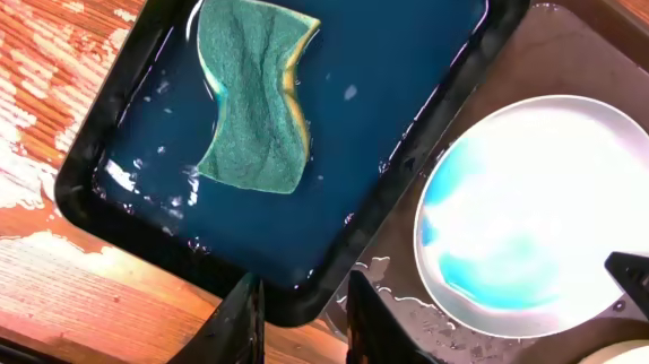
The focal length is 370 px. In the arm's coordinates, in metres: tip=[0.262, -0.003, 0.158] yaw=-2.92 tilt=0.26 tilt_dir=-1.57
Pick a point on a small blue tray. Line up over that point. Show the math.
Small blue tray: pixel (397, 70)
Going straight down, the gripper lands at: (291, 170)
Offset right in the picture ≈ 0.072 m
Offset up in the picture ≈ 0.064 m
Picture right, in the arm's axes = (cos(yaw), sin(yaw)) = (cos(-2.92), sin(-2.92)) = (-0.976, -0.220)
Picture up, in the arm's axes = (-sin(yaw), cos(yaw)) = (0.220, -0.976)
Move = offset right × picture right + offset up × picture up = 0.072 × (-0.976, -0.220) + 0.064 × (0.220, -0.976) = (-0.056, -0.078) m
New position = tip + move = (0.262, -0.003) + (-0.056, -0.078) = (0.206, -0.081) m
Distance to move = √((-0.056)² + (-0.078)²) = 0.096 m
Lined up before the move (within 0.02 m)? 0.096 ≥ 0.02, so no
